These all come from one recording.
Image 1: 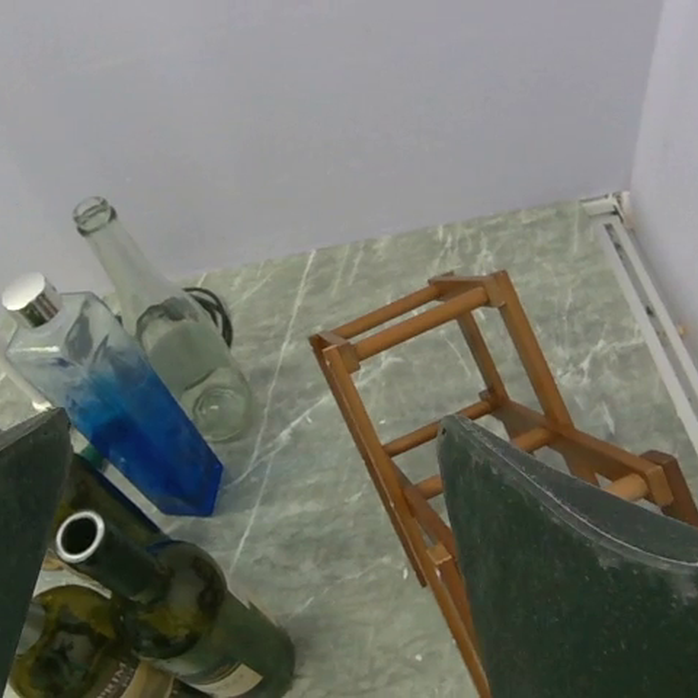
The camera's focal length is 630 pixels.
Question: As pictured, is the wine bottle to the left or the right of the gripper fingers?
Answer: left

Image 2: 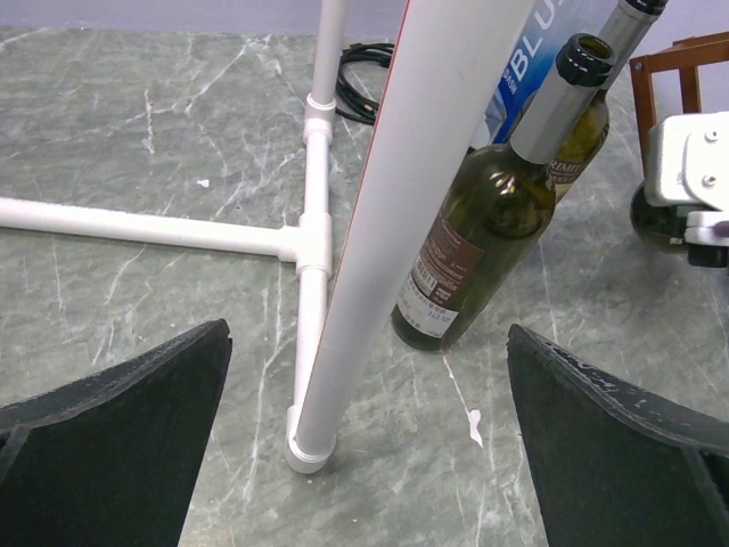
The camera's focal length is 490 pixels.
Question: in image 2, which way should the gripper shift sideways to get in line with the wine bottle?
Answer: right

